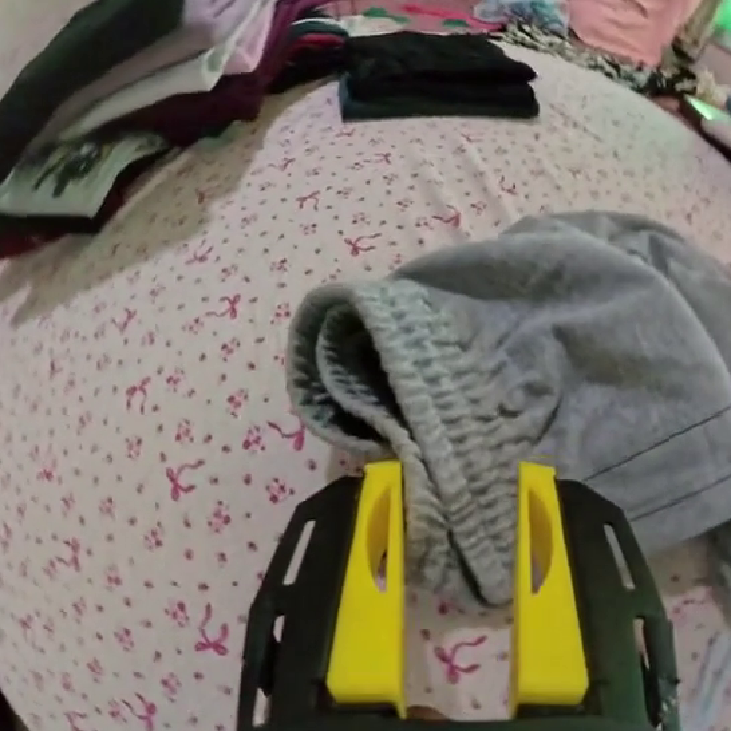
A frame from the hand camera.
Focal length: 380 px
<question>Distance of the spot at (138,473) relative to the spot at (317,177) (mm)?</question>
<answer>Approx. 372 millimetres</answer>
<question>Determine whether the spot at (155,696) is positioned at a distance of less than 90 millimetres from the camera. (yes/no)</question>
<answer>No</answer>
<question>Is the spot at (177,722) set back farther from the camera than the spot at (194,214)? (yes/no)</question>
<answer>No</answer>
